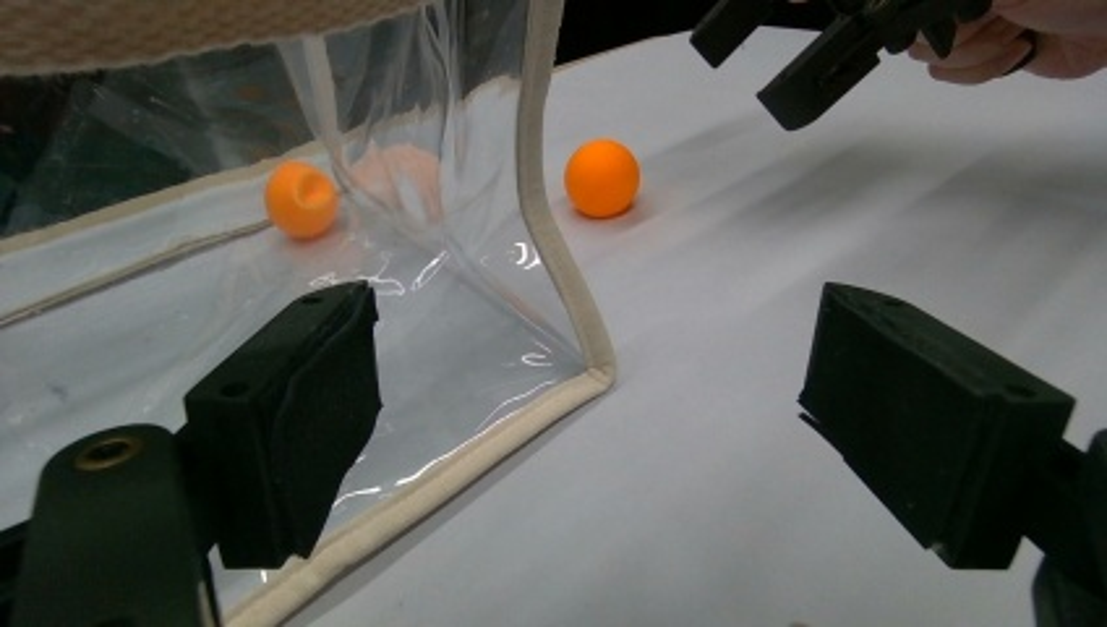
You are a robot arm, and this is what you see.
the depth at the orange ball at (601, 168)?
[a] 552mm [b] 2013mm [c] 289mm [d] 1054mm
[c]
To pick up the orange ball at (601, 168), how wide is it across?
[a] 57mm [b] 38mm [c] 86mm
[b]
